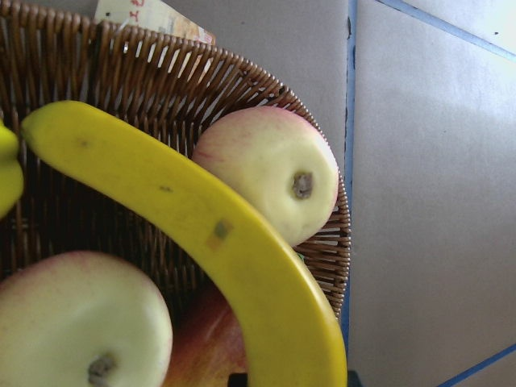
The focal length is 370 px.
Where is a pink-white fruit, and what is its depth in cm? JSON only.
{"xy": [262, 149], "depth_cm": 17.8}
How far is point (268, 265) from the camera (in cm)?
12.3
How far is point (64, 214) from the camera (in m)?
0.19
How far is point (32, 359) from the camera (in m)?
0.13
